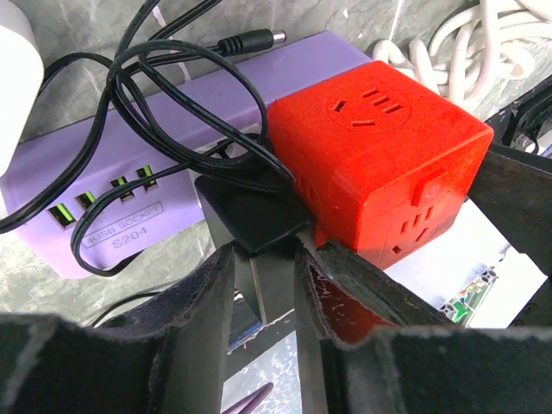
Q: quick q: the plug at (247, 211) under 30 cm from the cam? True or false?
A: True.
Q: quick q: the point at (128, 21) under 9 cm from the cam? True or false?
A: False.
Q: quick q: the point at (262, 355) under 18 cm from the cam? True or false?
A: False.
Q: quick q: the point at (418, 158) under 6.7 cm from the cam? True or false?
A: False.
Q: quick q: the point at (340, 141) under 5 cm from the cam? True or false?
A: False.
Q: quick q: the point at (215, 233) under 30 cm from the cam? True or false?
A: True.
